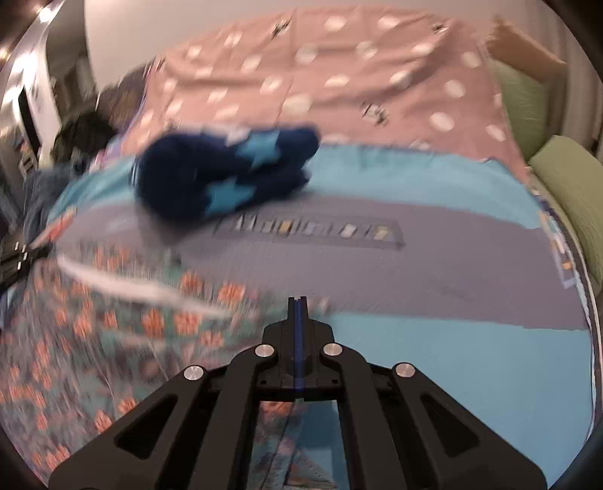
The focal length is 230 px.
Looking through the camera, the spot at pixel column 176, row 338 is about 0.115 metres away.
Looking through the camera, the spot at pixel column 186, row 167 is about 0.182 metres away.
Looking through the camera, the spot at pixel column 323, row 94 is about 0.532 metres away.
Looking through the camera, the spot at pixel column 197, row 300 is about 0.140 metres away.
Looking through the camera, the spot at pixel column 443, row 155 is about 0.403 metres away.
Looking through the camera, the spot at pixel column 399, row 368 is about 0.066 metres away.
